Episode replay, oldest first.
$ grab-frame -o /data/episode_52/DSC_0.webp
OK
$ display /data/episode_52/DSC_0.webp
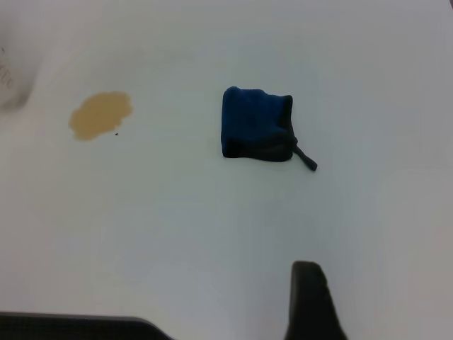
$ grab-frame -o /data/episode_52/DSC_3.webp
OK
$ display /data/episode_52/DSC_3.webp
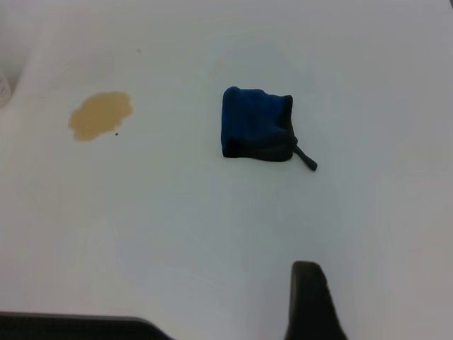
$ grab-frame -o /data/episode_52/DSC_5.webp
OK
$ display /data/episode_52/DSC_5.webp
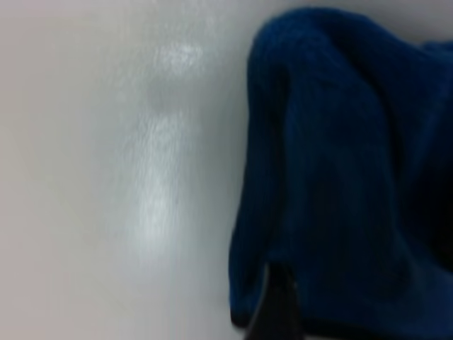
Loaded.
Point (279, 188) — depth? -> ~14.7 centimeters
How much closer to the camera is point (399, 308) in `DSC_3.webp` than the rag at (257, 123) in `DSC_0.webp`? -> 12.0 centimeters
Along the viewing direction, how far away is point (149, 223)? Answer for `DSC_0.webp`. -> ~52.1 centimeters
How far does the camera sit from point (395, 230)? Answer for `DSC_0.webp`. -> ~50.8 centimeters
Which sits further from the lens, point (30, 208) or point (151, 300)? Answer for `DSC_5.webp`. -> point (151, 300)
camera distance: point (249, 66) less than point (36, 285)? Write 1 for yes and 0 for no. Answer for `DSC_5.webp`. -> 1
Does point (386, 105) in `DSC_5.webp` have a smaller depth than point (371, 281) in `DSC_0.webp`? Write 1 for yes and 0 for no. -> 1
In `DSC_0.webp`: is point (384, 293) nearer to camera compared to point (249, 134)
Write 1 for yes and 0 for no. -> 1
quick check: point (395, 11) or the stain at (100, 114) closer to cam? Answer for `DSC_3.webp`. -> the stain at (100, 114)
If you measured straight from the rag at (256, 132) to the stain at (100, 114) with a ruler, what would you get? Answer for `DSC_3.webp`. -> ~22.5 centimeters
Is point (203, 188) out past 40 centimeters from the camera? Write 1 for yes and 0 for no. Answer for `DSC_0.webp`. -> 1
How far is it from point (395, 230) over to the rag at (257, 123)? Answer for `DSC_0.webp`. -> ~21.7 centimeters
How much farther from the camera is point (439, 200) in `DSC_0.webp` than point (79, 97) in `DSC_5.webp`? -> 38.8 centimeters
